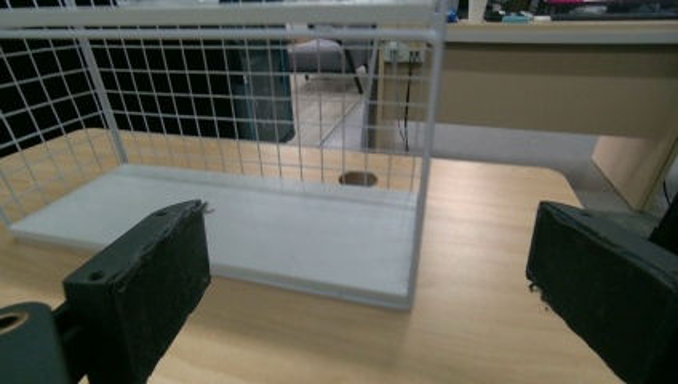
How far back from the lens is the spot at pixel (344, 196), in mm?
Maybe 381 mm.
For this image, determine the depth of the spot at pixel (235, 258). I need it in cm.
Somewhere near 29.8 cm.
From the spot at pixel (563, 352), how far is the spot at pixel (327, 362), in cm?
Straight line: 15.3 cm.
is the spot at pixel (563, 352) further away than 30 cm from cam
No
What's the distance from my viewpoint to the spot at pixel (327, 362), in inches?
Somewhere near 8.8 in.
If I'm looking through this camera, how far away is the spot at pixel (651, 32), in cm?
That's 123.5 cm.
